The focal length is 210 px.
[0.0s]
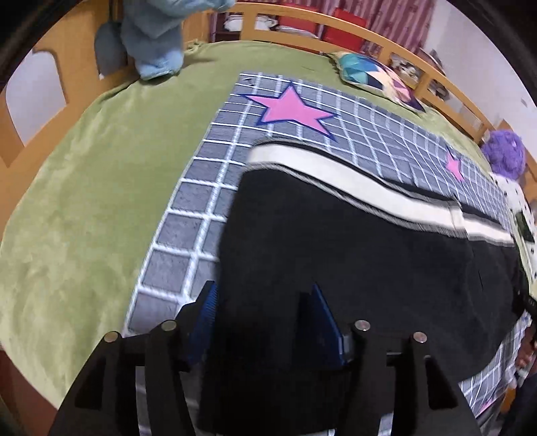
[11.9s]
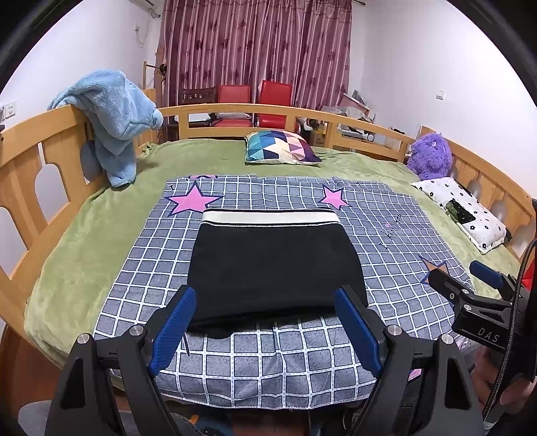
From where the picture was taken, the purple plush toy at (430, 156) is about 101 centimeters away.
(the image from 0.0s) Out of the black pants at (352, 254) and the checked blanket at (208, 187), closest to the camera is the black pants.
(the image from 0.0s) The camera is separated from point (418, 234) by 17 centimeters.
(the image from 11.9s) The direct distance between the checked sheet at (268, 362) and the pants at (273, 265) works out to 17 centimeters.
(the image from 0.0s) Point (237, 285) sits 13 centimeters from the camera.
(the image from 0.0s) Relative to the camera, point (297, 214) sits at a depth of 16 centimeters.
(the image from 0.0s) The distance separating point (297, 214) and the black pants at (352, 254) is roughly 5 centimeters.
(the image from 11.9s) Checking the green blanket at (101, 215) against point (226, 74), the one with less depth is the green blanket at (101, 215).
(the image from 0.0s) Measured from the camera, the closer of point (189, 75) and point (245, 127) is point (245, 127).
